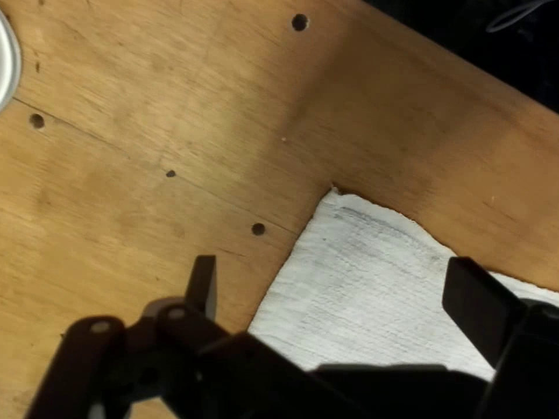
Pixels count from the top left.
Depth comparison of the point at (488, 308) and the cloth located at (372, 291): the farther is the cloth located at (372, 291).
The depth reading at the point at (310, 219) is 29.6 cm.
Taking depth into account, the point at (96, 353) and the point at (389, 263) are 24.5 cm apart.
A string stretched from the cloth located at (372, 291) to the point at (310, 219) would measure 7.4 cm.
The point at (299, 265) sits 30.8 cm from the camera.
